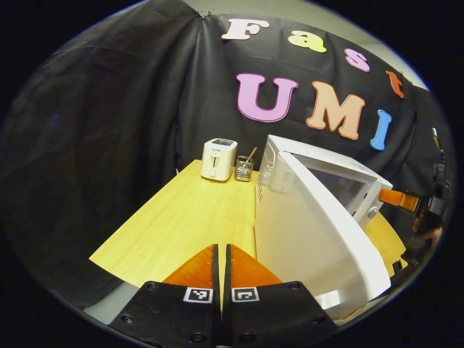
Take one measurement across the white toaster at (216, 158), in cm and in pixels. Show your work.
Real size ≈ 13.0 cm
Opposite edges: (202, 156), (233, 162)
Size in pixels = √((233 - 202)² + (162 - 156)²) = 32 px
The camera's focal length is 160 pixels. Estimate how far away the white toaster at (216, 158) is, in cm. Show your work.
Distance = focal length × real size / size in pixels = 160 × 13.0 / 32 = 65.0 cm
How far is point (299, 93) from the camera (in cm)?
61.4
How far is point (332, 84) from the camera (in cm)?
51.2
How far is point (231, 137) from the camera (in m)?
0.848
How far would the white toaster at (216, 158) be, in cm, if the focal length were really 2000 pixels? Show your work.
Distance = focal length × real size / size in pixels = 2000 × 13.0 / 32 = 812.5 cm
